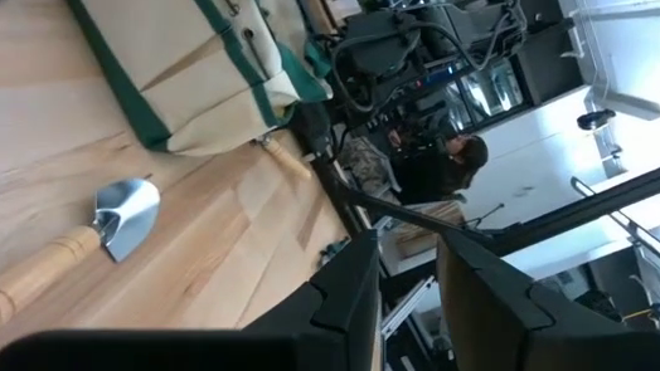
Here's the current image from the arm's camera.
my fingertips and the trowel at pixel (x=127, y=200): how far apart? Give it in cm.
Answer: 23.5 centimetres
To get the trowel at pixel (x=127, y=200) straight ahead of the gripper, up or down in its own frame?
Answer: down
